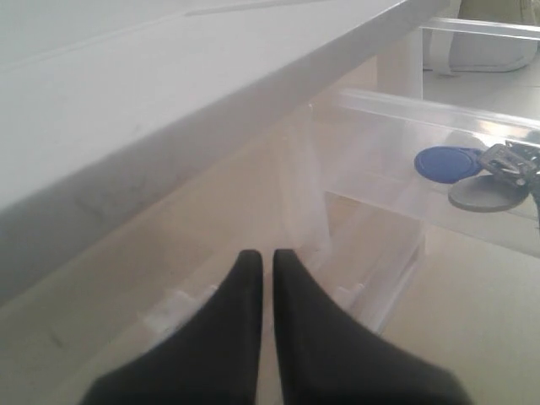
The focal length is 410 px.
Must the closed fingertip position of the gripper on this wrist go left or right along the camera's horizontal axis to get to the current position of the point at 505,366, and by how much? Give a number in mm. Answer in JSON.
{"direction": "right", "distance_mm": 156}

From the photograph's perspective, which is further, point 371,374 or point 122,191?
point 122,191

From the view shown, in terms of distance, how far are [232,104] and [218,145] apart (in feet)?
0.042

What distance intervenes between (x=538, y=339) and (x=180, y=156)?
302 millimetres

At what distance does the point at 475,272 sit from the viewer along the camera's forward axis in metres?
0.355

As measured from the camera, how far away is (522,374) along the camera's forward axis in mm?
271

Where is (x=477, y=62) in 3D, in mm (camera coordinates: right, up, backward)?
(407, 235, -816)

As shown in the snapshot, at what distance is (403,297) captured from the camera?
34.7 cm

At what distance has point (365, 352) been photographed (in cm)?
6.2

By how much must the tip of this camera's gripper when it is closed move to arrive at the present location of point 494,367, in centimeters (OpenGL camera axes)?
(14.9, -9.1, -16.0)

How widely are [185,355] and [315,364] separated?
2.0cm

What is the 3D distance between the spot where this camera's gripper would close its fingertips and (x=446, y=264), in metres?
0.297

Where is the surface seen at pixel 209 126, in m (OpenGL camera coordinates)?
(-0.016, 0.015, -0.111)

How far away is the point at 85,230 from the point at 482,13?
900 millimetres

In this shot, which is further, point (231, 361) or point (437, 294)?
point (437, 294)

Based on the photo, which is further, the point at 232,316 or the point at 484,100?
the point at 484,100

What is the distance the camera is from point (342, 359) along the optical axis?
5.9 centimetres

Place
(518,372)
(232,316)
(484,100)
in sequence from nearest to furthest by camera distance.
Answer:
(232,316) < (518,372) < (484,100)

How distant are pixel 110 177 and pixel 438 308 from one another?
311mm

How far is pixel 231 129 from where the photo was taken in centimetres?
11.8

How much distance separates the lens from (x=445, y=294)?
0.340 metres

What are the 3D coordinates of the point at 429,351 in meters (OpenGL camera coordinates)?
(0.115, -0.120, -0.300)

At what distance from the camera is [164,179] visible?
10.1 cm

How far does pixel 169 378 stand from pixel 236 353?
0.013m

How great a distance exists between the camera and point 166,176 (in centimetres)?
10.1

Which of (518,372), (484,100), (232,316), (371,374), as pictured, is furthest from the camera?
(484,100)

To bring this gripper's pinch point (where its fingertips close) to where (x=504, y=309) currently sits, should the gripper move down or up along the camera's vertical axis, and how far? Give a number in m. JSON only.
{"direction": "down", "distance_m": 0.063}
